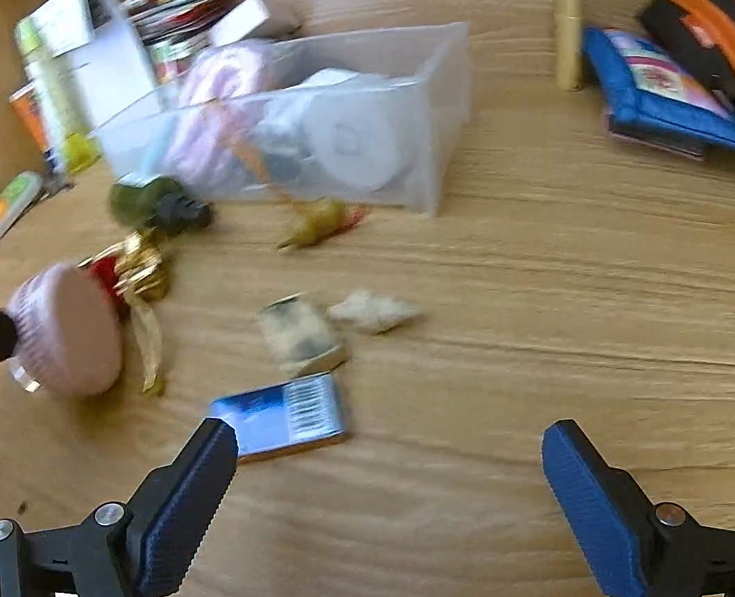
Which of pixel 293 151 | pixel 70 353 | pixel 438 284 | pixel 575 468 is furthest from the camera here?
pixel 293 151

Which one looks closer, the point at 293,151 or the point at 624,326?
the point at 624,326

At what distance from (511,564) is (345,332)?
112 millimetres

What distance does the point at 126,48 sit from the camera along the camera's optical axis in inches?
13.31

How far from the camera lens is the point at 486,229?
0.215m

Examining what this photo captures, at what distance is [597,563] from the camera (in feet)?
0.212

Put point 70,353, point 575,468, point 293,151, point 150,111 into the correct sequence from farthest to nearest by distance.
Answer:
point 150,111 → point 293,151 → point 70,353 → point 575,468

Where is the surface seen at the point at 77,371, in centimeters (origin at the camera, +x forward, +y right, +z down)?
(14.9, -12.2, 2.9)

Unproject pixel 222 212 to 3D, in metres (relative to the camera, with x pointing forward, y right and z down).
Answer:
(0.272, -0.097, -0.058)

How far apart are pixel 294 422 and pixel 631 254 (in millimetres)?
176

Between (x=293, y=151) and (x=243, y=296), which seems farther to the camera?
(x=293, y=151)

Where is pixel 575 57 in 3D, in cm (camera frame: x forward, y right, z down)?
(31.8, 18.8, -22.5)

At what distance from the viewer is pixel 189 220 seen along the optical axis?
23.3cm

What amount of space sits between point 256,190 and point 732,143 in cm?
31.9

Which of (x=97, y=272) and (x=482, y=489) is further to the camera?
(x=97, y=272)

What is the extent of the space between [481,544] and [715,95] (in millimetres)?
312

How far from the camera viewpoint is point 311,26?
0.410 m

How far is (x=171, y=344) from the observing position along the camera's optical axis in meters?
0.193

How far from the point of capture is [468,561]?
0.108 metres

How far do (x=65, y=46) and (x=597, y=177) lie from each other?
51.2cm

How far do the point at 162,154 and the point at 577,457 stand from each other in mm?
290

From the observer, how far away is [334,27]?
406mm

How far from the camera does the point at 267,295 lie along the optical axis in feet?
0.675
